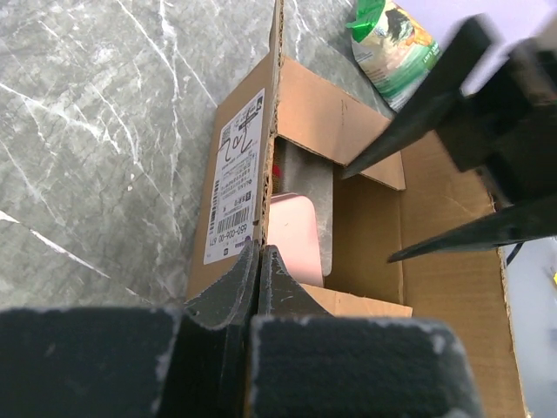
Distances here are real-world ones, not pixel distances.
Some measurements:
Distance, the point at (378, 185) to the point at (367, 50)?
Answer: 24.1 cm.
Distance, the point at (144, 43) to the point at (156, 389)?
Answer: 36.2 cm.
Distance, the point at (357, 139) to the point at (526, 67)?
Answer: 14.7 cm.
